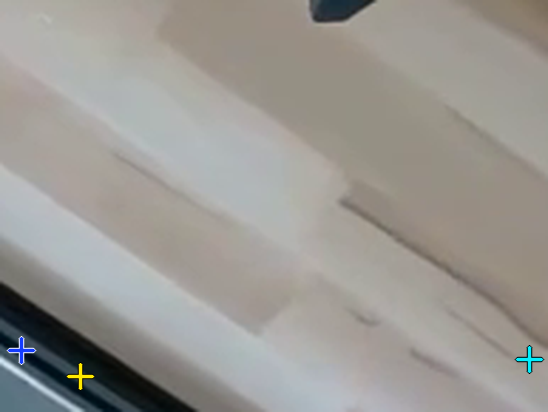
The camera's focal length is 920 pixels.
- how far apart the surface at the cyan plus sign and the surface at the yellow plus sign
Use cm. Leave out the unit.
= 18.9
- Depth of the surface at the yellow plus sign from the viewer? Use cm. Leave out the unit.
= 40.7
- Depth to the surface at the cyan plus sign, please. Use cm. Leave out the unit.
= 39.4
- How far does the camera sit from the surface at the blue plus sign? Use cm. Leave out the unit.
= 40.7
